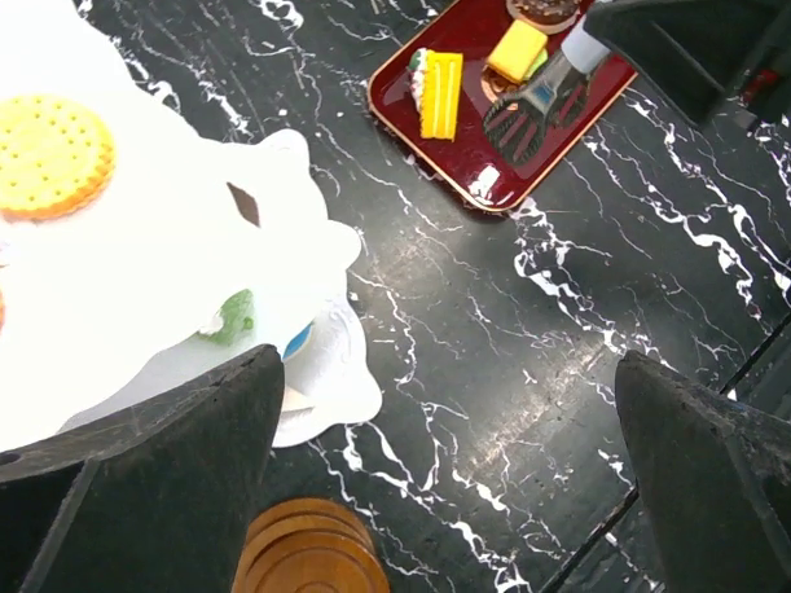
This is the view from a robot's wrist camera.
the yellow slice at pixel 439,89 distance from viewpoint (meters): 0.48
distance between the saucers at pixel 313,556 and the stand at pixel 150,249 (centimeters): 29
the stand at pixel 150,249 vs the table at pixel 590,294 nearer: stand
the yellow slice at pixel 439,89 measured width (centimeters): 4
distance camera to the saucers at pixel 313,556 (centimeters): 40
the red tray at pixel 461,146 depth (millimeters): 502
